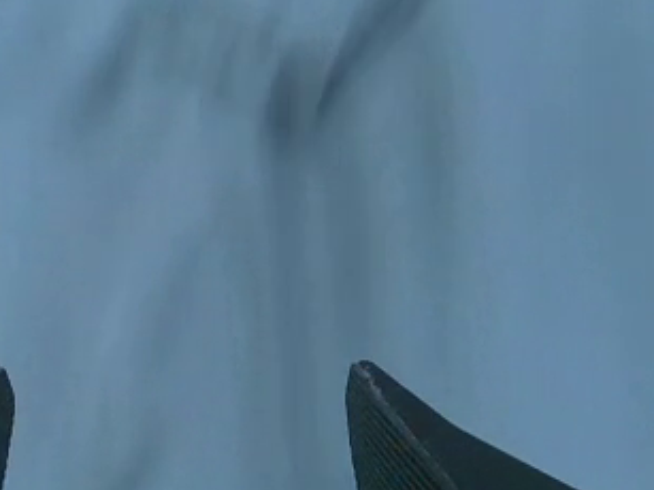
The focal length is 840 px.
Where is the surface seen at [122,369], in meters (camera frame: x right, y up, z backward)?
(-0.062, -0.038, -0.249)

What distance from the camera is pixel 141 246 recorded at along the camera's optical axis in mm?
246

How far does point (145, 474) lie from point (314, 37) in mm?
139

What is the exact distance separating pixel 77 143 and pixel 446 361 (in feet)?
0.410

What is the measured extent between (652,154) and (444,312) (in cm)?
6.8

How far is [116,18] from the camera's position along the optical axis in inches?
9.54

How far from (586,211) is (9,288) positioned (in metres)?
0.169

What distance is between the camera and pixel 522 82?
0.236 m

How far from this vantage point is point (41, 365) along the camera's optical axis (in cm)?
25.1

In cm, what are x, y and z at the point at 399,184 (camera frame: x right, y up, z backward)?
(1.9, 1.7, -24.0)

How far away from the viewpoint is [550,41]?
0.772 feet

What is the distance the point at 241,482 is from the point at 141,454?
0.032 metres

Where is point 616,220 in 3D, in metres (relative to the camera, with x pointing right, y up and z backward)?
(0.076, 0.006, -0.236)

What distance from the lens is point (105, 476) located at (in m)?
0.251

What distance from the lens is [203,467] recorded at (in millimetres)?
249

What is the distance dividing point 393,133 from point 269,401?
0.279ft

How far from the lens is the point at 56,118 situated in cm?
24.5

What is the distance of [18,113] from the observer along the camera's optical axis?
0.246 m
